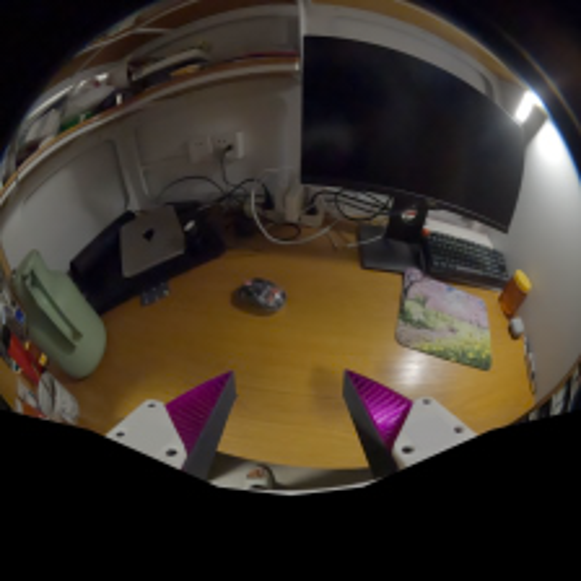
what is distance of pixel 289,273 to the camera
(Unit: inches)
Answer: 19.6 inches.
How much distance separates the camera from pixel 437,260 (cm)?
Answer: 45.9 centimeters.
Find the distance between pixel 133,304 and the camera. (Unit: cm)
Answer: 43.0 centimeters.
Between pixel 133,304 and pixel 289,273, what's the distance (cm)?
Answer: 37.1 centimeters.
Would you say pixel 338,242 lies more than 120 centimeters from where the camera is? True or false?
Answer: False.
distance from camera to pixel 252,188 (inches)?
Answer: 26.0 inches.
